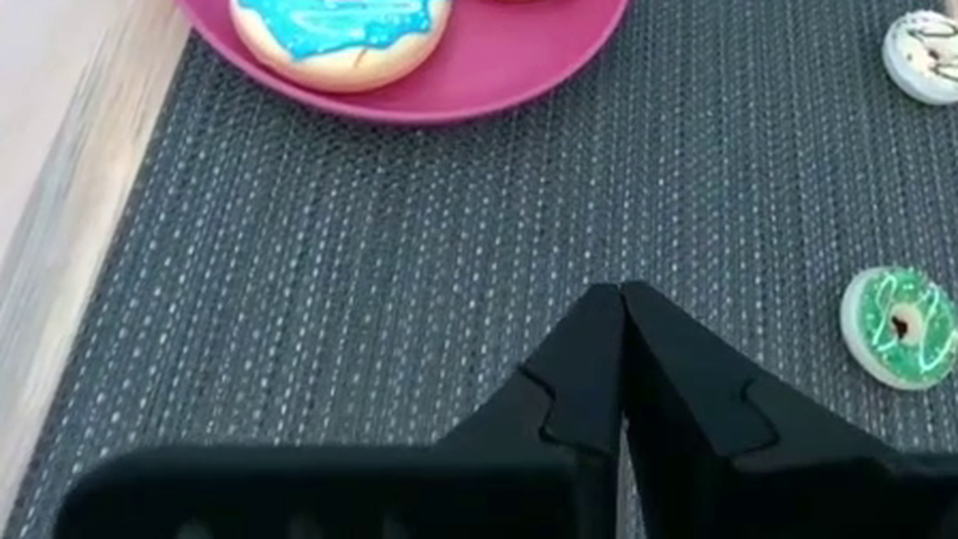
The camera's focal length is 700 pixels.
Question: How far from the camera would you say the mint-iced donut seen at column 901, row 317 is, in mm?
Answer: It's about 279 millimetres away.

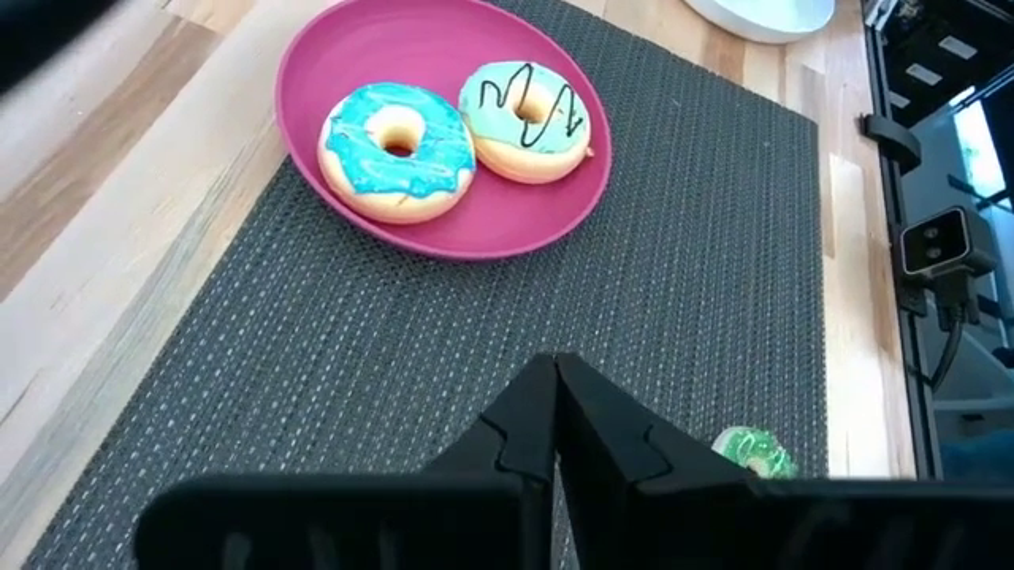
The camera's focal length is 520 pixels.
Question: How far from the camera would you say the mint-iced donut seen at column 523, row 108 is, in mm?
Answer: It's about 316 millimetres away.

